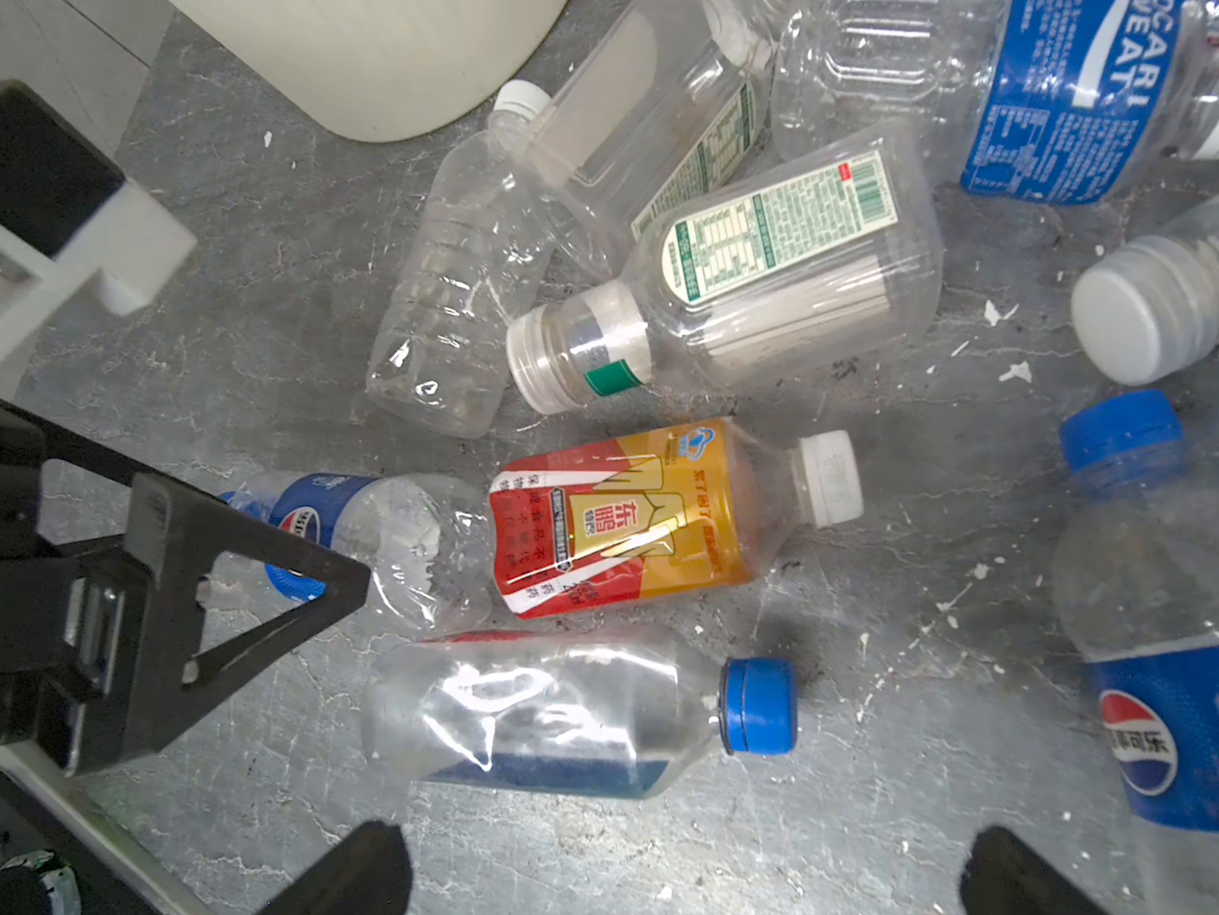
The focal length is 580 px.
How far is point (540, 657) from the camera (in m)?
0.201
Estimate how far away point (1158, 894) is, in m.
0.167
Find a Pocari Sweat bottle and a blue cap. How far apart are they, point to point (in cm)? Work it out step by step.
Pocari Sweat bottle: at (1046, 95), depth ≈ 17.9 cm
Blue cap: at (759, 682), depth ≈ 19.2 cm
Difference across the image ≈ 19.4 cm
Depth difference = 19.2 - 17.9 = 1.3 cm
Total distance = √(difference across the image² + depth difference²) = √(19.4² + 1.3²) = 19.4 cm
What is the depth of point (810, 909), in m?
0.214
